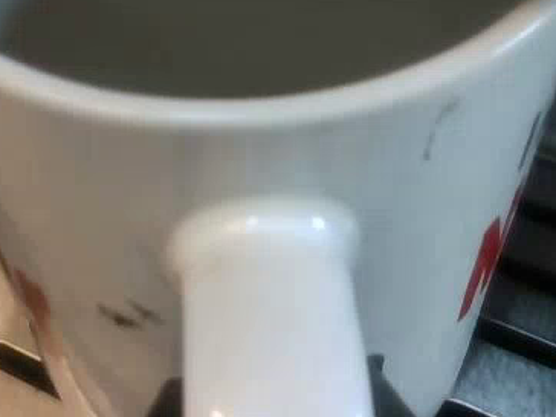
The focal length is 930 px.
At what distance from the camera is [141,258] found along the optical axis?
103mm

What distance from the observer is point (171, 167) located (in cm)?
9.1

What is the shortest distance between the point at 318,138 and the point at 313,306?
17 millimetres

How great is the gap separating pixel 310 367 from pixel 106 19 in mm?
101

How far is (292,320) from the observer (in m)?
0.091

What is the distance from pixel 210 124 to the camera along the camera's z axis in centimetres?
8.6

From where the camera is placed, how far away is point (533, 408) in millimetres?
168

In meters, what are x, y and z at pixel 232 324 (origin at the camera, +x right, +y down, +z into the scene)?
(-0.004, 0.011, 0.091)

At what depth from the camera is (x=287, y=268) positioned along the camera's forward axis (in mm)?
94

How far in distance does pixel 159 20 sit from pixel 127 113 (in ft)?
0.296

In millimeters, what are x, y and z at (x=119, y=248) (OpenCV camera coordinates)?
(-18, 4, 103)

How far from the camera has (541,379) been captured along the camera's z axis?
17.2 centimetres

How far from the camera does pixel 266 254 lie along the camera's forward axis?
0.094 metres

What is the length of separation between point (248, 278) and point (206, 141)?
15 mm

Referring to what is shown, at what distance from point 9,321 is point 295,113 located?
113 millimetres

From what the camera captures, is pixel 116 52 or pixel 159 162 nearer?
pixel 159 162

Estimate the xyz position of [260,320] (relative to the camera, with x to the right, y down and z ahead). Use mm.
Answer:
(-2, 11, 91)

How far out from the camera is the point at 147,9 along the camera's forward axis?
0.564ft

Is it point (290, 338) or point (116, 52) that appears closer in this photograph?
point (290, 338)

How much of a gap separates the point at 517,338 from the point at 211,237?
0.102 m
